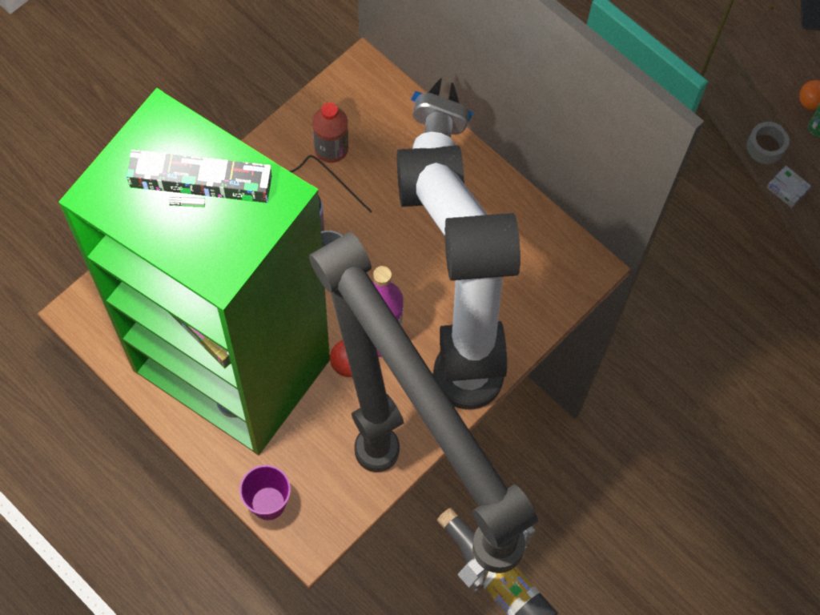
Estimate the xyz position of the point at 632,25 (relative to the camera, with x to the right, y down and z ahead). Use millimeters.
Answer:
(538, -683, 3583)

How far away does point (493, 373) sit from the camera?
8.508ft

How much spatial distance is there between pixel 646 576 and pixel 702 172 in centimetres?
110.4

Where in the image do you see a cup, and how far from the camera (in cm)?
(265, 492), 264.7 cm

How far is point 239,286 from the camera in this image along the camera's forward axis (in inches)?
80.18

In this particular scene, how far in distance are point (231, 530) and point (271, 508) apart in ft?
3.101

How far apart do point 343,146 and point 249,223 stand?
823 millimetres

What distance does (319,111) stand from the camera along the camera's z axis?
2809mm

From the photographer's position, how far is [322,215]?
276.2 cm

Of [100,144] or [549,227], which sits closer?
[549,227]

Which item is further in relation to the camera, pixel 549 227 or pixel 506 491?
pixel 549 227

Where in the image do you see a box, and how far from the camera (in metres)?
(199,176), 2.059 metres

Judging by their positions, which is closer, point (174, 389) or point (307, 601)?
point (174, 389)

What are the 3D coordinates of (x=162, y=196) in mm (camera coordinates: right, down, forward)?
(-349, -156, 2086)

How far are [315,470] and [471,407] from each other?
1.004ft

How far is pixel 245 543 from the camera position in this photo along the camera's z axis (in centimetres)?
353.6

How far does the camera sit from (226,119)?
396.7 centimetres

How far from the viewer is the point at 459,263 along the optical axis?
230.1cm

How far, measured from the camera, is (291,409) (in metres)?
2.700
